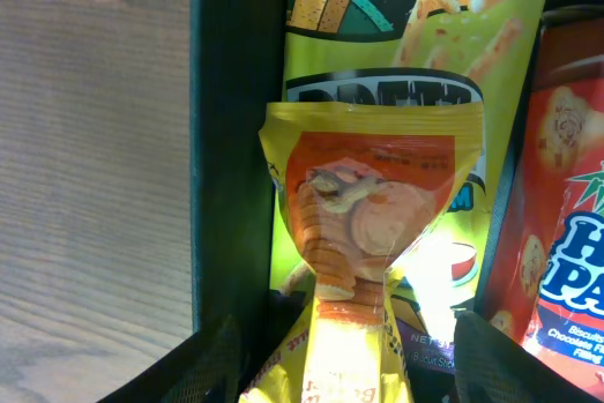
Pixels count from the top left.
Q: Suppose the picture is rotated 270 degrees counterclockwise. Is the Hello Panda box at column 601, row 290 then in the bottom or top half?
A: bottom
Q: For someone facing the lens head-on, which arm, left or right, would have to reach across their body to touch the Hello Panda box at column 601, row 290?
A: right
